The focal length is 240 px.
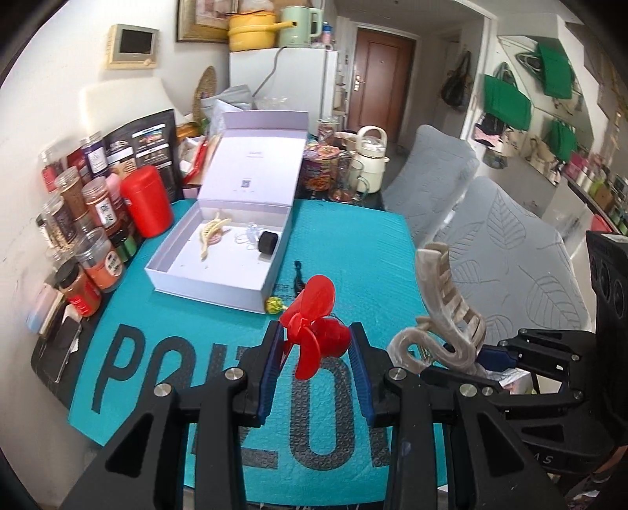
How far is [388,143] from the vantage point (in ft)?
11.461

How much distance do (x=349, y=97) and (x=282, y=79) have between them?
9.786 feet

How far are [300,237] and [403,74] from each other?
3934mm

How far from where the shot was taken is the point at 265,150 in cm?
51.4

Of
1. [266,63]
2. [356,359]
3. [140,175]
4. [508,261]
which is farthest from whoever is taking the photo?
[266,63]

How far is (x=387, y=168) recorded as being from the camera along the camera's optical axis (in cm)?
256.1

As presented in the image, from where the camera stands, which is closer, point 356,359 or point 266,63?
point 356,359

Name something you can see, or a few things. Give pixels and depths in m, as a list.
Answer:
- noodle cup (320, 171): 0.610 m
- open white box (219, 255): 0.451 m
- red canister (147, 206): 0.430 m
- small red fan propeller (314, 330): 0.103 m
- cream hair clip (212, 234): 0.469 m
- yellow-green candy (274, 305): 0.361 m

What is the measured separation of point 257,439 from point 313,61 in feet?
4.123

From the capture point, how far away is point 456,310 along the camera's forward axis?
0.407 ft

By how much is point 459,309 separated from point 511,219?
0.437 metres

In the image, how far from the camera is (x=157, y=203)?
44.8 cm

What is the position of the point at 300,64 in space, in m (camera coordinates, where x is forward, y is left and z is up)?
(0.802, 0.057, 0.903)

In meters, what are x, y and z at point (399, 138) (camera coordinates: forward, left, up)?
(3.396, -1.430, 2.100)

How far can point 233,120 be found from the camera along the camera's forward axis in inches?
20.18

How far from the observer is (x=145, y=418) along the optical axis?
5.1cm

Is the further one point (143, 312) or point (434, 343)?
point (143, 312)

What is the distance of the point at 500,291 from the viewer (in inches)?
14.33
